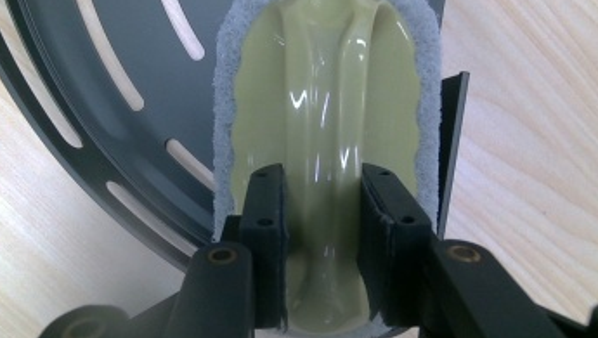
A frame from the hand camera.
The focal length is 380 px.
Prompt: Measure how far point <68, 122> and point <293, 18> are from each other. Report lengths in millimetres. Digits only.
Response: 140

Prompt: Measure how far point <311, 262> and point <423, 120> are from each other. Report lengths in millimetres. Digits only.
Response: 54

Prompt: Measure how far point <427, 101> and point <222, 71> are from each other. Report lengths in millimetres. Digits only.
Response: 61

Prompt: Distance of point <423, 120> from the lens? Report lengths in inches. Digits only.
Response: 4.5

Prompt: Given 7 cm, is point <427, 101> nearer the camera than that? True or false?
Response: false

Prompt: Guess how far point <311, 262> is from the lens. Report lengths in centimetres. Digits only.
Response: 9.5

